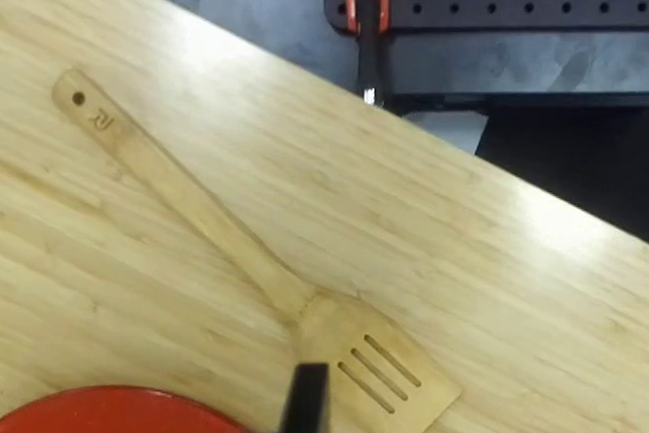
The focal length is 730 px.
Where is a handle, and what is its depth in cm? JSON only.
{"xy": [81, 98], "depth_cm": 43.6}
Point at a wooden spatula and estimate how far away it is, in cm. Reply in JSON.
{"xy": [394, 391], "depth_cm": 44.4}
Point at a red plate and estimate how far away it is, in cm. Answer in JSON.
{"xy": [90, 431], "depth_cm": 44.3}
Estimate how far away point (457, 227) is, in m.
0.437
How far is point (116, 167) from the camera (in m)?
0.441
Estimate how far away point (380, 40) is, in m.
0.508
